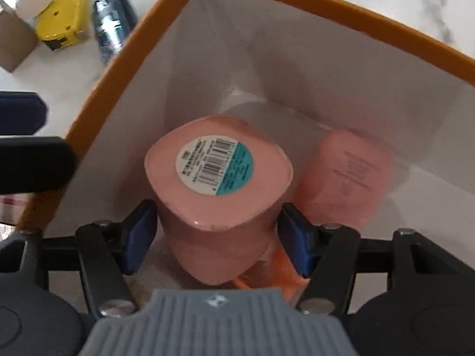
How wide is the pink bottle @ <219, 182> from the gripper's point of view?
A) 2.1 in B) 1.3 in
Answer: A) 2.1 in
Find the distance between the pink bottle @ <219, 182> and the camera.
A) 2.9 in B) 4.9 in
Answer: B) 4.9 in
